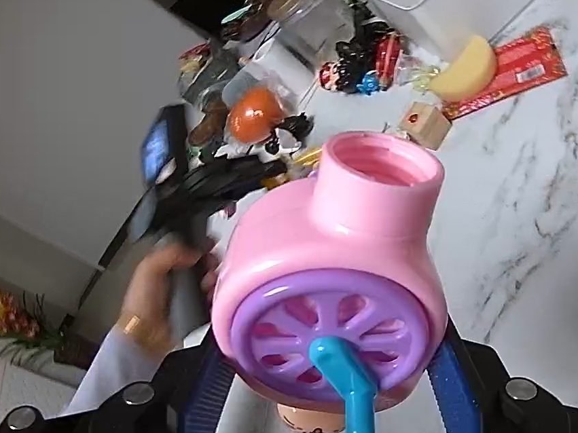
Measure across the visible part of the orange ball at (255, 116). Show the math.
Physical size ≈ 10.0 cm
Edge pixels: (235, 139), (274, 95)
Size in pixels = √((274 − 235)² + (139 − 95)²) = 59 px
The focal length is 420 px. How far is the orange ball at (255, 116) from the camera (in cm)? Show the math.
Depth = focal length × physical size / size in pixels = 420 × 10.0 / 59 = 71.2 cm
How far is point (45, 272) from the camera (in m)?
3.498
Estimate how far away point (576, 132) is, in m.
0.322
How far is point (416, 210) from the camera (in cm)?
8.7
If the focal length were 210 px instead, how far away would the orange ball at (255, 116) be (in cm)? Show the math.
Depth = focal length × physical size / size in pixels = 210 × 10.0 / 59 = 35.6 cm
